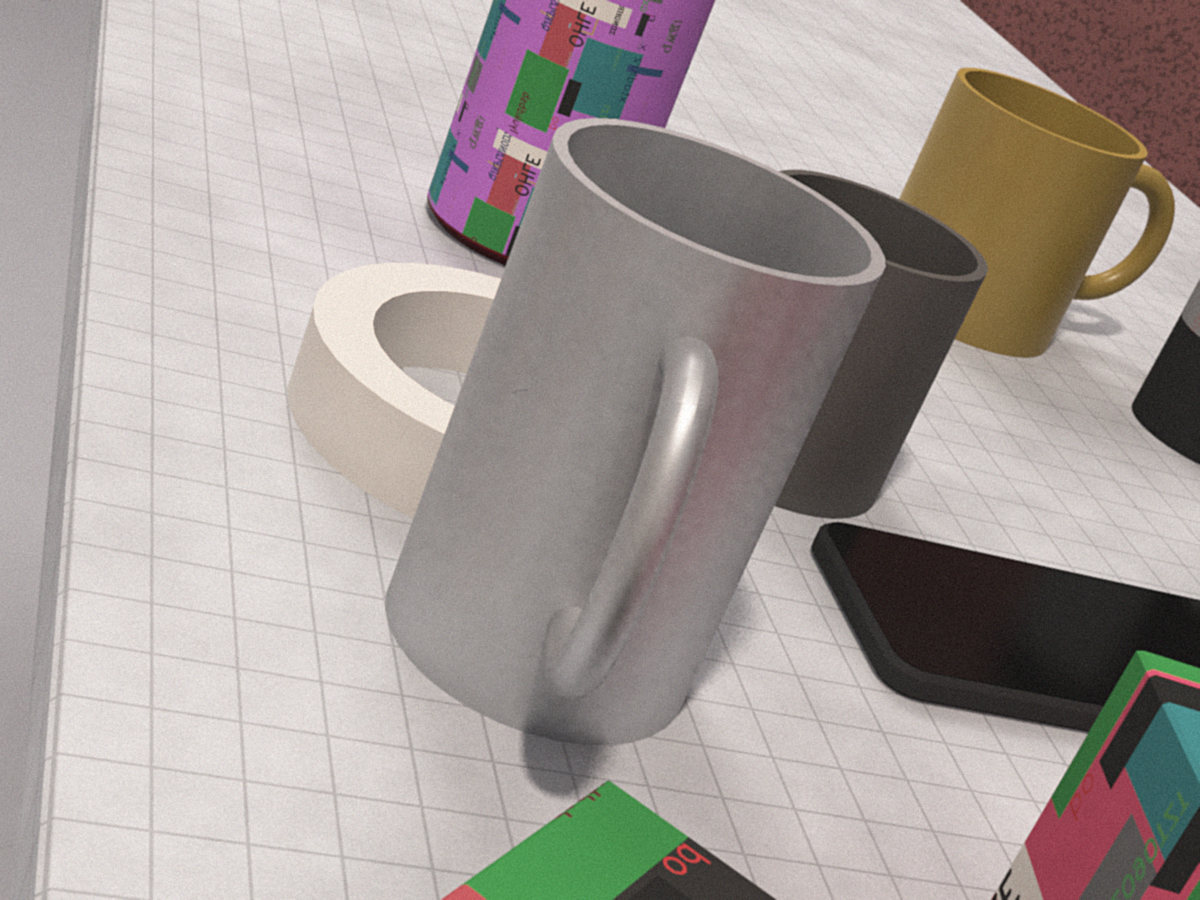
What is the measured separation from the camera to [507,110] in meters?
0.589

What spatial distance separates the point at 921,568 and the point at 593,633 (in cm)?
18.8

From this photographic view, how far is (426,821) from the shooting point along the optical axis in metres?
0.356

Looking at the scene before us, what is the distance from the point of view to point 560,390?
363 mm

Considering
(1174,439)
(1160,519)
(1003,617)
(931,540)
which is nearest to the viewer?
(1003,617)

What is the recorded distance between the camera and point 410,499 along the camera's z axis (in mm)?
449

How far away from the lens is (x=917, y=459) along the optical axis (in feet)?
1.945

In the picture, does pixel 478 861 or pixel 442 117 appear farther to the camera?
pixel 442 117

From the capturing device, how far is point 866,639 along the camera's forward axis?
1.543 ft

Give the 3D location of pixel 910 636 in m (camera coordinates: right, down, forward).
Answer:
(0.077, 0.046, 0.470)

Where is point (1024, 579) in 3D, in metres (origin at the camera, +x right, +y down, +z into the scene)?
(0.117, 0.036, 0.523)

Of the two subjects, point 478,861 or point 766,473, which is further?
point 766,473

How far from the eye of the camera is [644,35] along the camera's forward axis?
1.887 ft

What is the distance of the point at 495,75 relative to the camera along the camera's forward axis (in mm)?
590

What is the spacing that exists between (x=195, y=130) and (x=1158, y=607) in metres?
0.336

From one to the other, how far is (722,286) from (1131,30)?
302.6 centimetres
